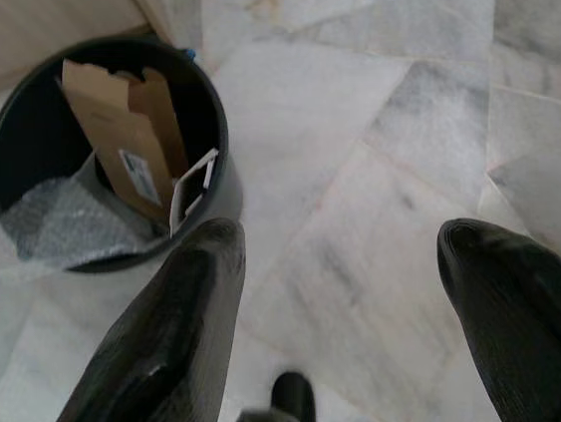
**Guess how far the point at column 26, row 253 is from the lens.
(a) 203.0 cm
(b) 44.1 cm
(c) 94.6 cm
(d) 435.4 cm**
b

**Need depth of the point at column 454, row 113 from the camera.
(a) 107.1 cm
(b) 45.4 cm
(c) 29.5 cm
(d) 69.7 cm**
d

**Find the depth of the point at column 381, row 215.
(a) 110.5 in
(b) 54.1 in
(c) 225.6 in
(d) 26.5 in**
d

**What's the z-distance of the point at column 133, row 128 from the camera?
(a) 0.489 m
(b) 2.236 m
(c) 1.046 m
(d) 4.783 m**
a

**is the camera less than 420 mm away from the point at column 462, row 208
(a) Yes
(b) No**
b

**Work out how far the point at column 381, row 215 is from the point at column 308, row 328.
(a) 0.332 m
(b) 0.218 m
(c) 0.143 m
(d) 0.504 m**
b

